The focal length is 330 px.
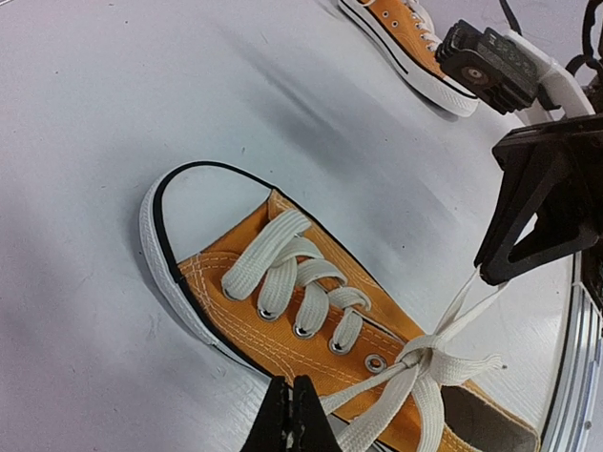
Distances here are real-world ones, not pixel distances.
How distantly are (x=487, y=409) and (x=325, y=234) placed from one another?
132 mm

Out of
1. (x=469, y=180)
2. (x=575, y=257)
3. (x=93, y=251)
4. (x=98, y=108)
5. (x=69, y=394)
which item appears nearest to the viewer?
(x=69, y=394)

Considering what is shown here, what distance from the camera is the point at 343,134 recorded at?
0.26m

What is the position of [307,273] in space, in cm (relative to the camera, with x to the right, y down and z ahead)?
(0.3, 2.0, 13.8)

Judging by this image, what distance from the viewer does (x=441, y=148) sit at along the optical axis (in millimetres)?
313

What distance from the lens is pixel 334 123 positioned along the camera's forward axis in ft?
0.86

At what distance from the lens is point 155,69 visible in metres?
0.22

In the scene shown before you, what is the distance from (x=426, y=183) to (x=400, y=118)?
7.7cm

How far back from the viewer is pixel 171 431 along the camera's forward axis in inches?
5.10

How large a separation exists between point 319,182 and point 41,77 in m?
0.24

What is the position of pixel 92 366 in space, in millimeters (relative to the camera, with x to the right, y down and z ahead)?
(-103, 70, 128)

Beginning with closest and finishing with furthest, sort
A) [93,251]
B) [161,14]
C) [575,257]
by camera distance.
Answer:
[93,251] < [161,14] < [575,257]

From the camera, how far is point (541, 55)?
0.12 metres

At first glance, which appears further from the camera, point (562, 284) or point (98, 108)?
point (562, 284)

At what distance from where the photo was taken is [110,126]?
0.608 ft

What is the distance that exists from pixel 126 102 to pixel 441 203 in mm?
270

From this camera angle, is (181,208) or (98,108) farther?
(98,108)

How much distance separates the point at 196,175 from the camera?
14.7cm

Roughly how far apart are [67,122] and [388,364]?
0.24 meters

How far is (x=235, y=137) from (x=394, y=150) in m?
0.14

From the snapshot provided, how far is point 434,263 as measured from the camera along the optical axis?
0.24 meters

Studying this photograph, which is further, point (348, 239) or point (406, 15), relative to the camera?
point (406, 15)

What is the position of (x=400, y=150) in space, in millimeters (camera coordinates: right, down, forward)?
(90, -69, 281)
